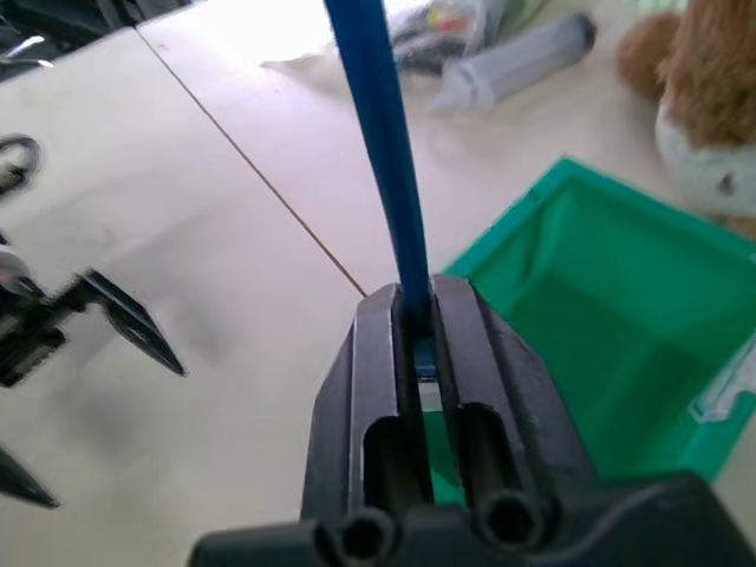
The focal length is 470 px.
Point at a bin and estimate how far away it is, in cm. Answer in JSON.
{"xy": [591, 318], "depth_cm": 24.5}
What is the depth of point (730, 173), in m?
0.22
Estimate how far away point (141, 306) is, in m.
0.27
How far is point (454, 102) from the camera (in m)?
0.38
